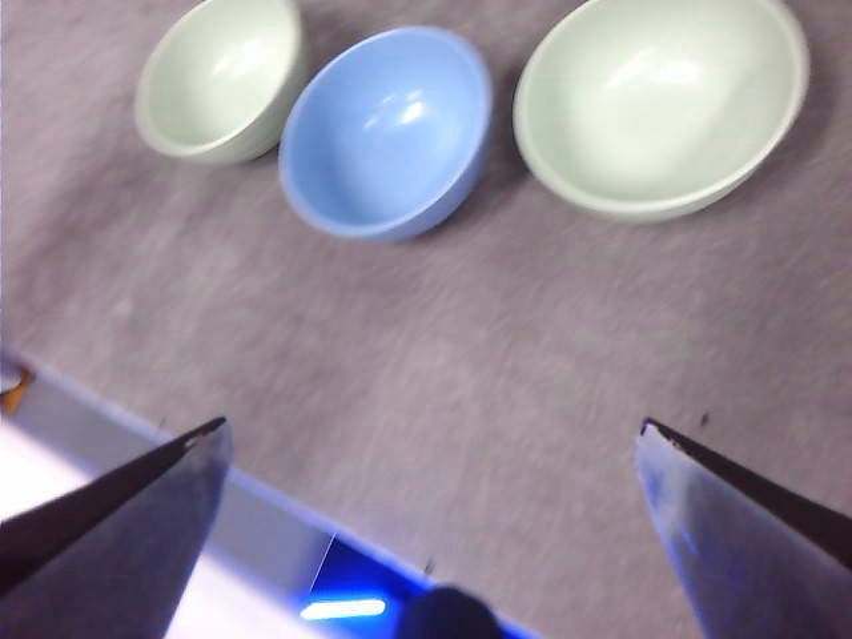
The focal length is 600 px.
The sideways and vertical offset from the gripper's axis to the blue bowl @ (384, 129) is 3.6 cm to the left and 4.3 cm up.
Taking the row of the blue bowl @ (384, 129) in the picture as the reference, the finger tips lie below it.
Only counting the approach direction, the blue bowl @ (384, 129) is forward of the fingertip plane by 32.1 cm.
